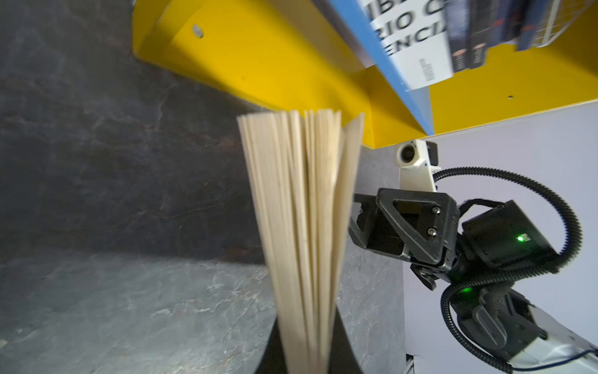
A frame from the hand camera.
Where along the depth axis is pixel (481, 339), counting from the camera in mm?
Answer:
247
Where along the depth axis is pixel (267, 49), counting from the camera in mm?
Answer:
255
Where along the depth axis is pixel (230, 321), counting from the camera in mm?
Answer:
197
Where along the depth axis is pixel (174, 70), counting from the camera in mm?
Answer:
177
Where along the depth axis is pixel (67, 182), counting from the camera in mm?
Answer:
125
